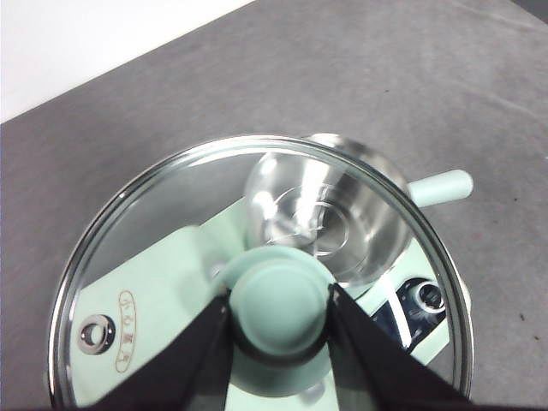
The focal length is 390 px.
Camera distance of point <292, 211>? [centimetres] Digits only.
20.8

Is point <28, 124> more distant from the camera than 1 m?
No.

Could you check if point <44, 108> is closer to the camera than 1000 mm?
Yes.

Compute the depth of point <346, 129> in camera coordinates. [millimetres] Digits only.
575

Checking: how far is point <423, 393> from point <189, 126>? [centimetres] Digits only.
52.8

